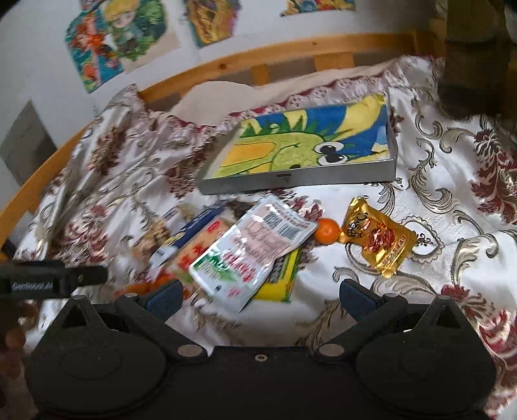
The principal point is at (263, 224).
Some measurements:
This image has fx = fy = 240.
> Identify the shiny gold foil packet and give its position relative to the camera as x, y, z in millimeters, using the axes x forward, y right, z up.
247, 141, -22
